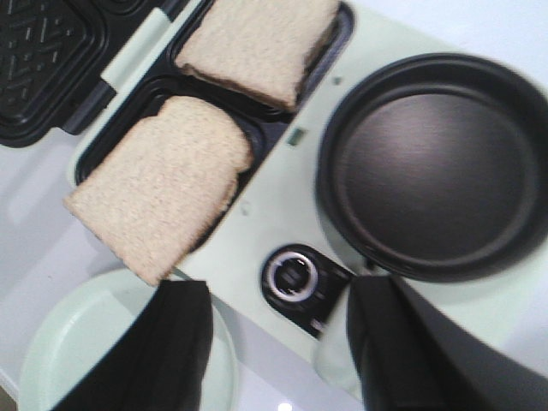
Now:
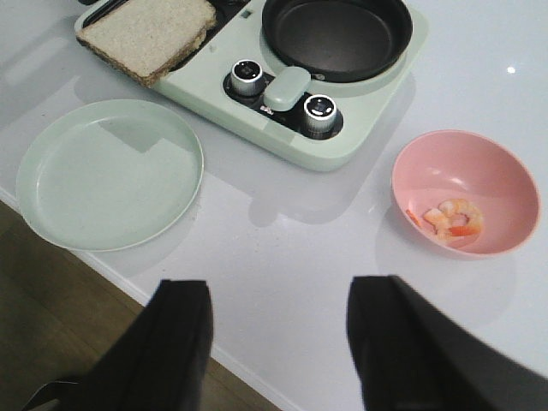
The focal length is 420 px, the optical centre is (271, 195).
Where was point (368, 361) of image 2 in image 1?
on the gripper
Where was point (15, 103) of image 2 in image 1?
[19, 252]
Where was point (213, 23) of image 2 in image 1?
[246, 166]
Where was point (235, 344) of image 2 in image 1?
out of view
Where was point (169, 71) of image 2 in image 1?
[187, 255]
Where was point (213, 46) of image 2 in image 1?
[247, 205]
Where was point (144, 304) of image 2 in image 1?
out of view
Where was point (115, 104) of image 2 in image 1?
[128, 272]
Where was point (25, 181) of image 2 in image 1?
[32, 393]
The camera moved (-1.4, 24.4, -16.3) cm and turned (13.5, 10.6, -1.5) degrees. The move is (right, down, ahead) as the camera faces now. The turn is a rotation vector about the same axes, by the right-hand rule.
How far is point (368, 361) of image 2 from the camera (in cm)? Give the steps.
Same point in image 1: it moves with the camera, so can't triangulate
Depth by eye ≈ 9.1 cm
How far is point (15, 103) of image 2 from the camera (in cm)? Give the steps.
Same point in image 1: (19, 252)
Lens distortion: small
Corrected for the turn = (19, 252) rotated by (-13.5, -10.6, 1.5) degrees = (-128, 366)
Disparity in y = 366 - 103 = 263 px
Pixels from centre = 366 - 195 = 171 px
Depth = (focal length × move down - pixels from centre × move ahead) / disparity = (420 × 24.4 - 171 × (-16.3)) / 263 = (10248 - (-2787.3)) / 263 = 13035.3 / 263 = 49.6 cm
